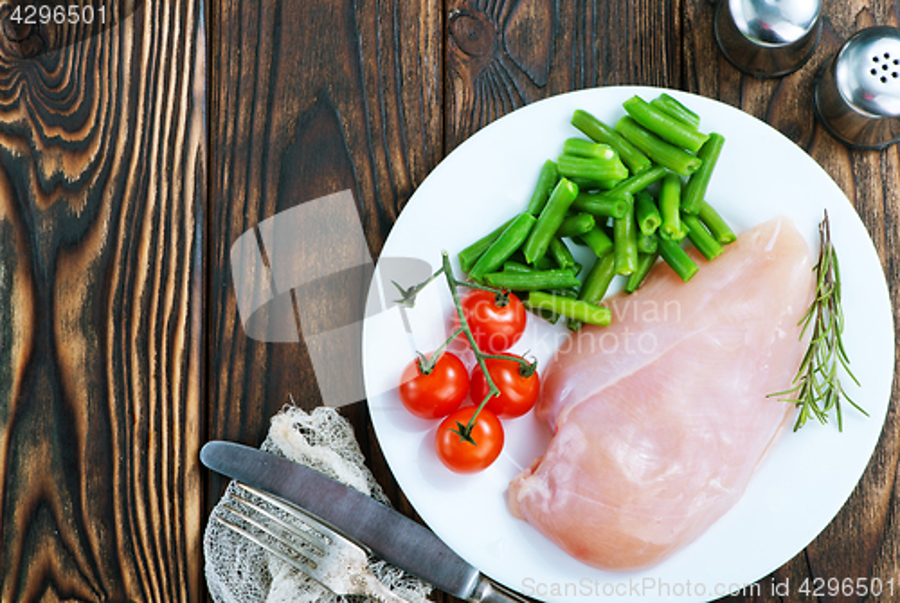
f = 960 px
The actual length of the green bean located at (531, 279) is close to 4.5 centimeters.
End to end, the raw chicken fillet located at (670, 405) spans about 18.1 centimeters.
The 3D distance between the cherry tomato located at (467, 449) and the red cherry tomato on vine located at (434, 387) comes to 3.1 centimeters.
The span of the raw chicken fillet located at (670, 405) from edge to edge is 10.2 centimeters.
The pile of green beans located at (607, 213) is roughly 8.4 centimeters across.
The span of the green bean located at (531, 279) from edge to edge is 0.8 centimeters.
